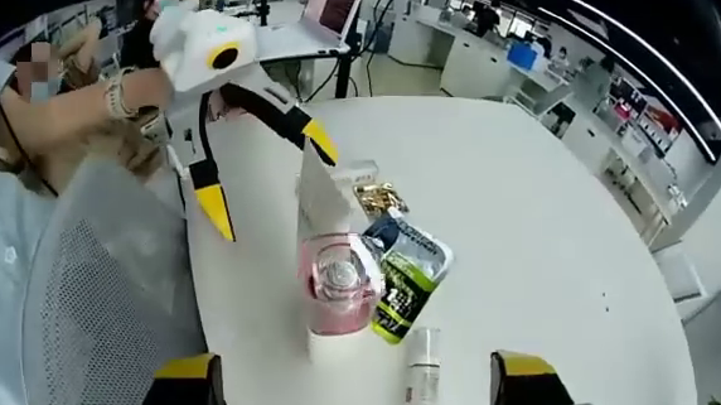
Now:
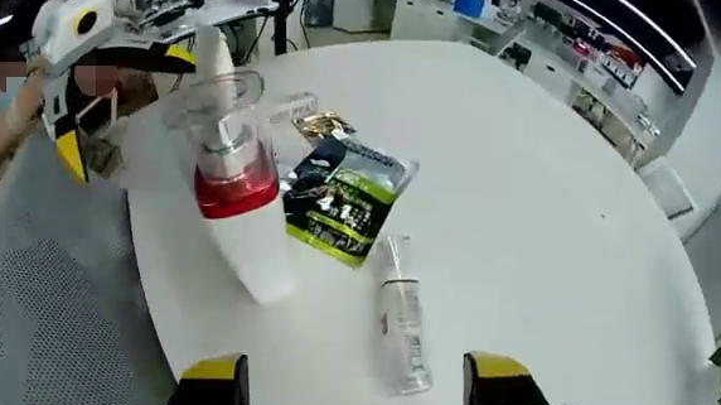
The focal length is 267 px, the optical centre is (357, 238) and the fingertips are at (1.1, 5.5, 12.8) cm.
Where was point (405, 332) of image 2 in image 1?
[424, 403]
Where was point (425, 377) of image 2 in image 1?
out of view
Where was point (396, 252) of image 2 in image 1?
[428, 342]
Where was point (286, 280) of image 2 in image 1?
[337, 347]
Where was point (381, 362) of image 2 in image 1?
out of view
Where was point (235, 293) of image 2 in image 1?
[293, 351]
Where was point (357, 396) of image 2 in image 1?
out of view
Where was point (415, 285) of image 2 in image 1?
[437, 369]
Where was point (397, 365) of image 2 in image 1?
out of view
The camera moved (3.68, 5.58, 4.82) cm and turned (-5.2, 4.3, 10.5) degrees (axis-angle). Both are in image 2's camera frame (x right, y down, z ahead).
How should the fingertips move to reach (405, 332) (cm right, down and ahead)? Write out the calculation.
Match in image 1: (424, 403)
Lens distortion: too large to triangulate
Estimated depth ≈ 17.1 cm
Right of the camera ≈ 3.2 cm
Down from the camera ≈ 6.4 cm
Offset = (right, down, depth) - fingertips = (3.2, 6.4, 17.1) - (1.1, 5.5, 12.8) = (2.1, 0.9, 4.3) cm
If I closed now, would that point be between the fingertips? no
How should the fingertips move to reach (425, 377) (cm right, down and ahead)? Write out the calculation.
Match in image 1: out of view, so can't triangulate
Estimated depth ≈ 15.4 cm
Right of the camera ≈ 4.4 cm
Down from the camera ≈ 9.1 cm
Offset = (right, down, depth) - fingertips = (4.4, 9.1, 15.4) - (1.1, 5.5, 12.8) = (3.3, 3.6, 2.6) cm
If I closed now, would that point be between the fingertips? no
